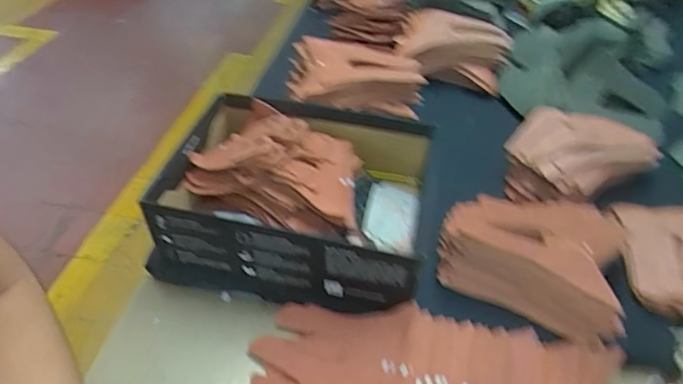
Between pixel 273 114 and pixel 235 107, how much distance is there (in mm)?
73

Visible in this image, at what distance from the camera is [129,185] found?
5.952ft

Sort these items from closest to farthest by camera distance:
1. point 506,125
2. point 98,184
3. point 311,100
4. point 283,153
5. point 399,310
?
1. point 399,310
2. point 283,153
3. point 311,100
4. point 506,125
5. point 98,184

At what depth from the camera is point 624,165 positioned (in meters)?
0.719

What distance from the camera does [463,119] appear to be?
0.922m

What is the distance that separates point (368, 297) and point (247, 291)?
15.7 cm

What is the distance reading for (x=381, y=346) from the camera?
55.9 cm

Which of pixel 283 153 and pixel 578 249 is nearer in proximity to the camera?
pixel 578 249

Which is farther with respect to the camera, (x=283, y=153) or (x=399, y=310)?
(x=283, y=153)

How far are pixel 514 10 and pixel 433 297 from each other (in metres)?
0.749

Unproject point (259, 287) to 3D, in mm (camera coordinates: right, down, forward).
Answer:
(-104, 121, 630)

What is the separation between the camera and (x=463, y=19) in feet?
3.260

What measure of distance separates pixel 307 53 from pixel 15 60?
2266 millimetres

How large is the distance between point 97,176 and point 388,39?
1383 mm

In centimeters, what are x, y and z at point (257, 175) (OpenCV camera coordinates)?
(-11.4, -2.2, 67.2)

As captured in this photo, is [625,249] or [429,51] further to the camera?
[429,51]

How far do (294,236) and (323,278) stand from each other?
0.236 ft

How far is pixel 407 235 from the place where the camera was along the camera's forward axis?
694 millimetres

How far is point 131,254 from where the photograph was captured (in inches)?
64.06

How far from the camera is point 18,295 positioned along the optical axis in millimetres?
304

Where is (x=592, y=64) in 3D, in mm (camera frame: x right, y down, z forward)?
(457, -232, 906)

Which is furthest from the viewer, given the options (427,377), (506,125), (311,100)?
(506,125)

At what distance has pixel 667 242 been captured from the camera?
65.4 cm
